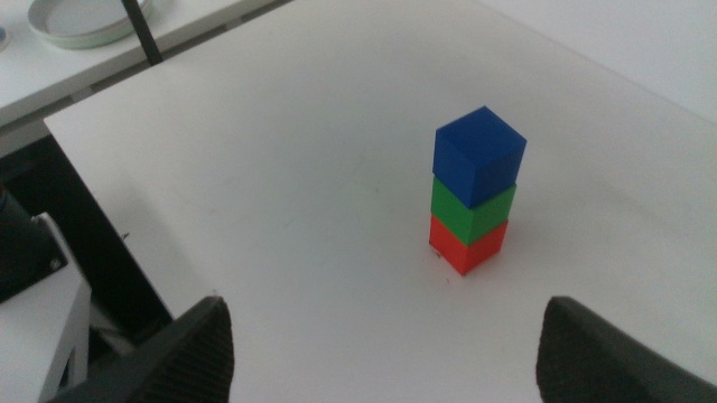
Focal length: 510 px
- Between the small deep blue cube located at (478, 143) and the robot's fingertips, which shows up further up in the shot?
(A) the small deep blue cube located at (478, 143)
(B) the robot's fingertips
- (A) the small deep blue cube located at (478, 143)
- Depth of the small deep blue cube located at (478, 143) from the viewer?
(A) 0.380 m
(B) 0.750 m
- (A) 0.380 m
